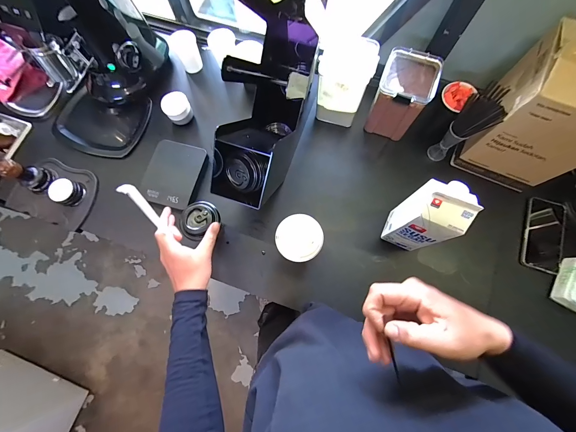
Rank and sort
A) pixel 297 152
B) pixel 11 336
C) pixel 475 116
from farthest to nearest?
pixel 11 336 > pixel 297 152 > pixel 475 116

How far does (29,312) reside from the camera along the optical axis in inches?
60.18

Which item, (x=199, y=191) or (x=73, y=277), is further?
(x=73, y=277)

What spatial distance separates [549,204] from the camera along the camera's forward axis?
62.5 centimetres

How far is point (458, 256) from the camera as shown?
1.932 ft

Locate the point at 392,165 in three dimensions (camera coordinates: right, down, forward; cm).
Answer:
(26.9, -13.0, 67.6)

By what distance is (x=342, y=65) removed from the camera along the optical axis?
0.59 meters

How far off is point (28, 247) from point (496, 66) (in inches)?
93.51

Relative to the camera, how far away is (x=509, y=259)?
23.46 inches

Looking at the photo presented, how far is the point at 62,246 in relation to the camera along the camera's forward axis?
1602mm

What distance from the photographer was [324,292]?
0.60m

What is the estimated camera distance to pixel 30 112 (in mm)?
737

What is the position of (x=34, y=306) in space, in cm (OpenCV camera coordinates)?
(-148.3, 53.0, 153.0)

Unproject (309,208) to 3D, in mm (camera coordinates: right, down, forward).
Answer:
(54, -18, 649)

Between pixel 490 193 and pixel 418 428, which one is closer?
pixel 418 428

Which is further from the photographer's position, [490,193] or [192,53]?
[192,53]

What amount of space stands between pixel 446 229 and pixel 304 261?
0.24m

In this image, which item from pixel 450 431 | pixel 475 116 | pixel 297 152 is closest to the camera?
pixel 450 431

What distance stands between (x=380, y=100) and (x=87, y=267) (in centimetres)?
182.4

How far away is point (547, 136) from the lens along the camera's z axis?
0.46 m

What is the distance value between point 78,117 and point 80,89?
0.284 feet

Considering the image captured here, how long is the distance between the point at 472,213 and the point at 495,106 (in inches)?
9.48

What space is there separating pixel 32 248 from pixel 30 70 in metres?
1.38
